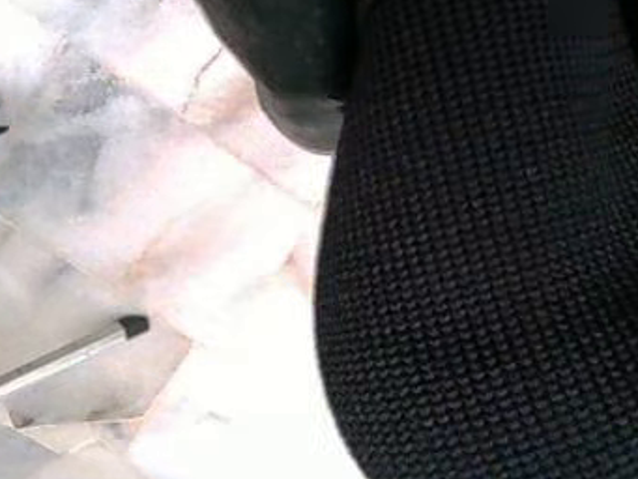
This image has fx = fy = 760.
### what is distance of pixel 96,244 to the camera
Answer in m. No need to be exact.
Depth: 0.88 m.

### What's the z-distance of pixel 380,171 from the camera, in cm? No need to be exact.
The depth is 6 cm.

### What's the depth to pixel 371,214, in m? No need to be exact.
Approximately 0.06 m.

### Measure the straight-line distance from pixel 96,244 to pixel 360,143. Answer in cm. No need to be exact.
My estimate is 85 cm.

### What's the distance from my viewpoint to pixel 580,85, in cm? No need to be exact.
I'd estimate 6 cm.

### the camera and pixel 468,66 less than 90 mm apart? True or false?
True.

